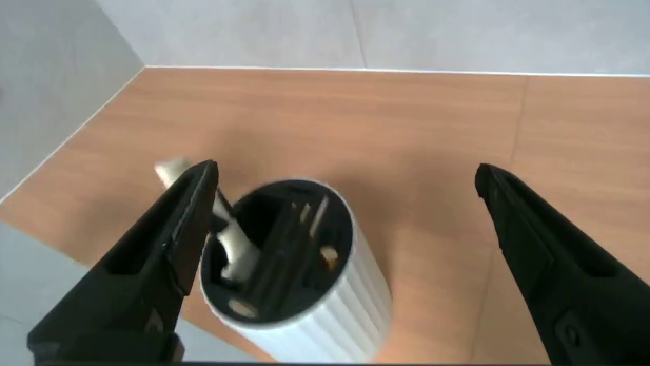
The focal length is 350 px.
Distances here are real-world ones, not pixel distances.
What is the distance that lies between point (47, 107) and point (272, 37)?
65.7cm

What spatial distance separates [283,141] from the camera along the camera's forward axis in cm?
73.0

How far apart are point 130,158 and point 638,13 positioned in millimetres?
1040

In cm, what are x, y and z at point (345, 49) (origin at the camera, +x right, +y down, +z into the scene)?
(4.2, -28.3, 72.1)

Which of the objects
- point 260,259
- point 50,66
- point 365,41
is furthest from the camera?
point 50,66

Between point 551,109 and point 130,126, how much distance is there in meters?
1.03

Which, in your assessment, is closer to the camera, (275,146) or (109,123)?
(275,146)

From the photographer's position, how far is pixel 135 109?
1.03 metres

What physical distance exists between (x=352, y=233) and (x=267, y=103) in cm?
60.3

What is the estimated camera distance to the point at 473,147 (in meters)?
0.57

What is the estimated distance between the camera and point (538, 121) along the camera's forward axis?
561mm

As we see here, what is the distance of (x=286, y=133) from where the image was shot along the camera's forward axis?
744 millimetres

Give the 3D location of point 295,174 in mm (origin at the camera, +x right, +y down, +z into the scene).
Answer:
(-56, -17, 655)

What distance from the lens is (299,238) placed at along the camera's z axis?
31.2 cm

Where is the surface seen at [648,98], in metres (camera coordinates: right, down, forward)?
(0.489, -0.128, 0.515)

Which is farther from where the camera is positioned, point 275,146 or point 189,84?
point 189,84

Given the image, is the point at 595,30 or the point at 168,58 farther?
the point at 168,58

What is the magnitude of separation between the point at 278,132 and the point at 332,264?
1.649ft

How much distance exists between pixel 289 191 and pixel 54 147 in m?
0.95

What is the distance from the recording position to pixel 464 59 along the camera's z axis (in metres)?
0.62

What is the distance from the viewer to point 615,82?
21.23 inches

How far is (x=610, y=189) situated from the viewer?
46.5cm

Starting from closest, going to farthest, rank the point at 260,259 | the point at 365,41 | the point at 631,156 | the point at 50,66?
the point at 260,259
the point at 631,156
the point at 365,41
the point at 50,66
